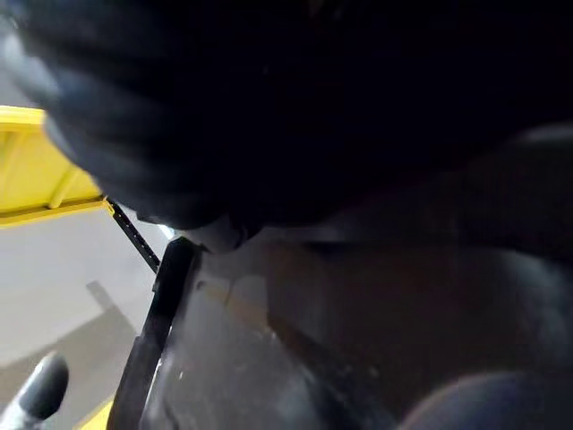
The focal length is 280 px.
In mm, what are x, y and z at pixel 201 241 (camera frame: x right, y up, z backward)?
(-21, -4, -82)

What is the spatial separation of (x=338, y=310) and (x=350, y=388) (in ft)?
0.065

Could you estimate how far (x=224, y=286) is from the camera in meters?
0.134

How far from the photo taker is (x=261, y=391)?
0.101 m

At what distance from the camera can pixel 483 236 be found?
61 mm

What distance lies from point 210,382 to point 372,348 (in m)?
0.092

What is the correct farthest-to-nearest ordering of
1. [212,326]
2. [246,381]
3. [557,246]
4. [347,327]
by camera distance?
[212,326], [246,381], [347,327], [557,246]

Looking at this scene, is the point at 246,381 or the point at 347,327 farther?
the point at 246,381

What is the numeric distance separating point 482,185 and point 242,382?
103 millimetres

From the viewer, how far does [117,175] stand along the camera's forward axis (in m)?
0.060

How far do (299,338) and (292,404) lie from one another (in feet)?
0.072

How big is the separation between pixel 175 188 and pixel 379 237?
0.054 meters

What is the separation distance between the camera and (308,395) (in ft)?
0.282

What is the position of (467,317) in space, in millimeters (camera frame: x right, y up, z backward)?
(41, -19, -60)

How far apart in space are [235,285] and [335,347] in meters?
0.058

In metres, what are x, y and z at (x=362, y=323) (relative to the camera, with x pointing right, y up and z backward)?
(0.024, -0.025, -0.075)

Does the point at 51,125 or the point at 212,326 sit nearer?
the point at 51,125

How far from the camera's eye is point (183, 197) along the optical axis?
6.7 cm

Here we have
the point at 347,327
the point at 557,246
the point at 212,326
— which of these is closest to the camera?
the point at 557,246

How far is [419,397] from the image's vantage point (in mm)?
62

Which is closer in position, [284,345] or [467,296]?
[467,296]

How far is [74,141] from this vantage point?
0.183 feet

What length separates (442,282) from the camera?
0.213ft
